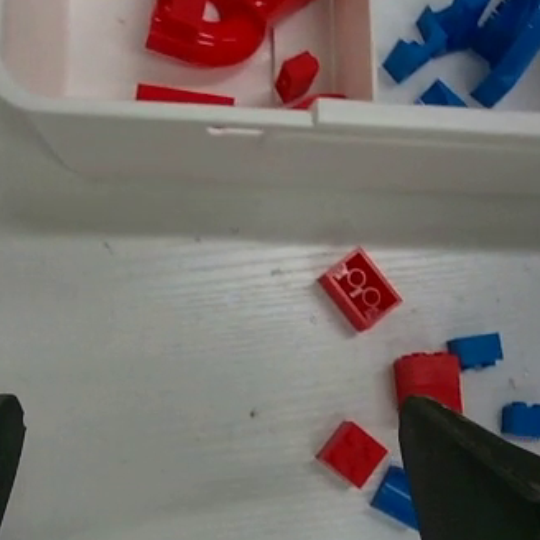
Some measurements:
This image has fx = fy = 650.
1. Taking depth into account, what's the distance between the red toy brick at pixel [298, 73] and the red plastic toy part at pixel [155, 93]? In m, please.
roughly 0.047 meters
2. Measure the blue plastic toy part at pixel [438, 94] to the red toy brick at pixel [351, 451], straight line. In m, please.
roughly 0.126 meters
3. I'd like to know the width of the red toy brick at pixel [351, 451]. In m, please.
roughly 0.017 meters
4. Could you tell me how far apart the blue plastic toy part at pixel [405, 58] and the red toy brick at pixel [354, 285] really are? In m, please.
roughly 0.081 meters
